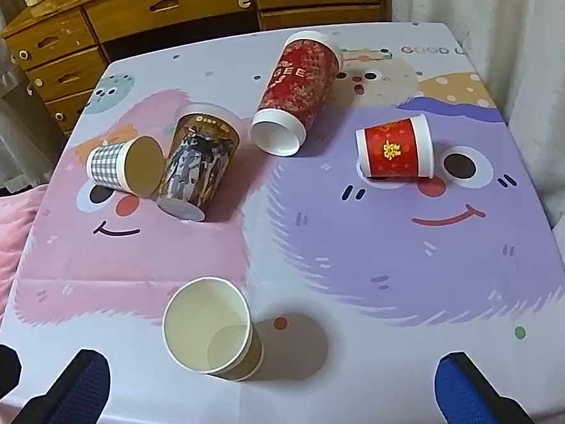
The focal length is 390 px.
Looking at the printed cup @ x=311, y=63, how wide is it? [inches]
Just about 3.4 in.
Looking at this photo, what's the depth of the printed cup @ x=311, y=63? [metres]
0.550 m, roughly.
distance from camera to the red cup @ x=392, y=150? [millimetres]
Around 469 mm.
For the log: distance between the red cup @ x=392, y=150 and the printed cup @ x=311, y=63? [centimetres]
Roughly 19.9 cm in a straight line.
